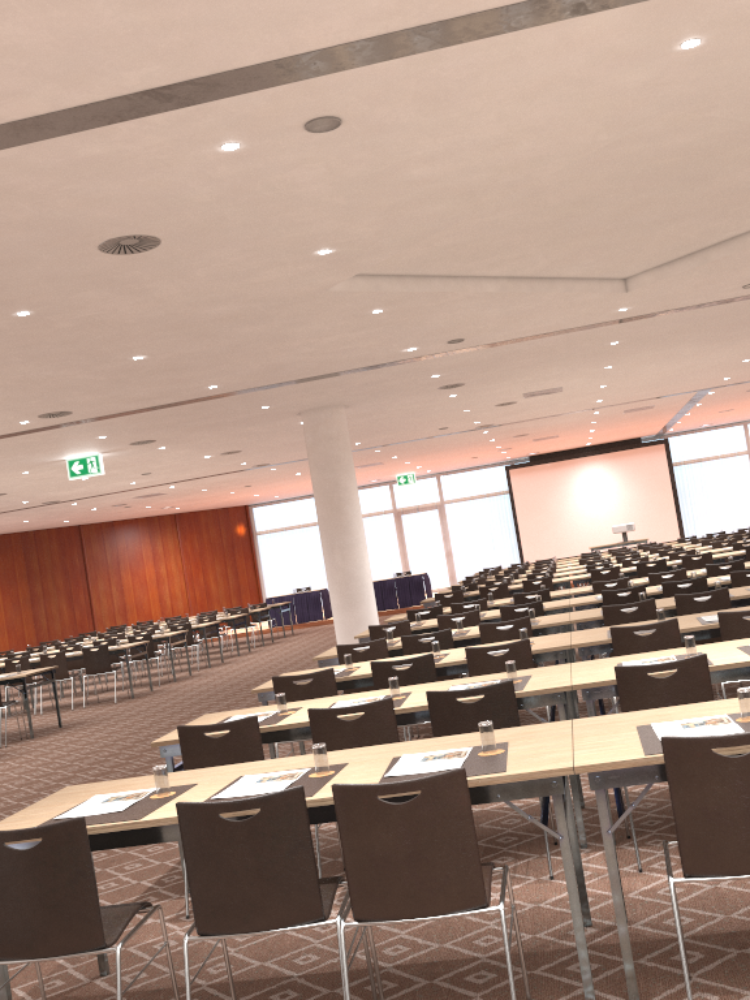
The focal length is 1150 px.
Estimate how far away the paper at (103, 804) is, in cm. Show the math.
Edges: (53, 818), (153, 790)
Real size ≈ 41.4 cm
Size in pixels = √((153 - 53)² + (818 - 790)²) = 104 px
Distance = focal length × real size / size in pixels = 1150 × 41.4 / 104 = 457.8 cm
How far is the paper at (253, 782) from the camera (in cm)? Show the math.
Edges: (209, 798), (308, 770)
Real size ≈ 40.0 cm
Size in pixels = √((308 - 209)² + (798 - 770)²) = 103 px
Distance = focal length × real size / size in pixels = 1150 × 40.0 / 103 = 446.6 cm
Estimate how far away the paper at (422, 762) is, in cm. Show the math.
Edges: (383, 775), (471, 748)
Real size ≈ 34.8 cm
Size in pixels = √((471 - 383)² + (775 - 748)²) = 92 px
Distance = focal length × real size / size in pixels = 1150 × 34.8 / 92 = 435.0 cm
